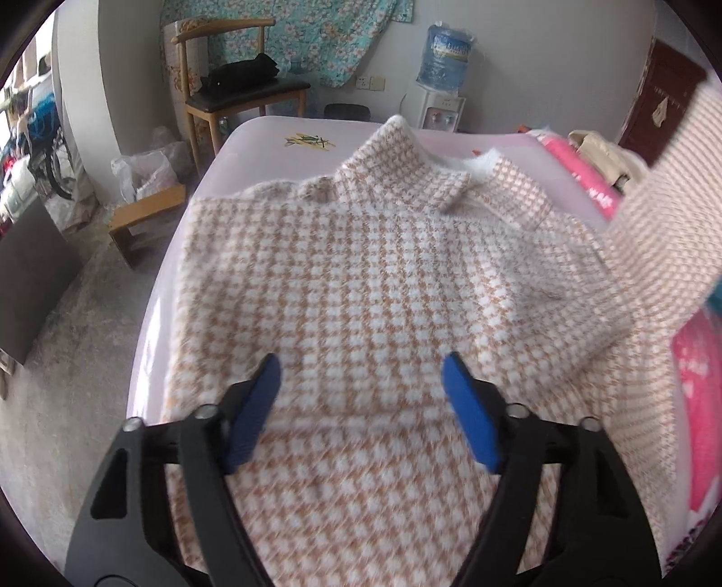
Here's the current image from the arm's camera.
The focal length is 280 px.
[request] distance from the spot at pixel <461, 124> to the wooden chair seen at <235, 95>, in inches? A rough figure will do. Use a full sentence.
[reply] The 3D distance between the spot at pixel <461, 124> and the wooden chair seen at <235, 95> comes to 53 in.
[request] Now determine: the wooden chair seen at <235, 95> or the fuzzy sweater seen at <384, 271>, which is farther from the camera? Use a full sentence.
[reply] Between the wooden chair seen at <235, 95> and the fuzzy sweater seen at <384, 271>, the more distant from the lens is the wooden chair.
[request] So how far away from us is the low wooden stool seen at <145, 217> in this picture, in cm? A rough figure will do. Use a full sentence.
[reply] In camera coordinates, the low wooden stool seen at <145, 217> has a depth of 61 cm.
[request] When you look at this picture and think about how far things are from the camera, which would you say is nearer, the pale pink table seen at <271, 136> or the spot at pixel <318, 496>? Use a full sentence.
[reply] Between the pale pink table seen at <271, 136> and the spot at pixel <318, 496>, the one closer to the camera is the spot at pixel <318, 496>.
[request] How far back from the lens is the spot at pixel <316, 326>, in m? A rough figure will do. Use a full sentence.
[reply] The depth of the spot at pixel <316, 326> is 0.15 m.
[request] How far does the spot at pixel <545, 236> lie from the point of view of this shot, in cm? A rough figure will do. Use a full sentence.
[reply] In camera coordinates, the spot at pixel <545, 236> has a depth of 23 cm.
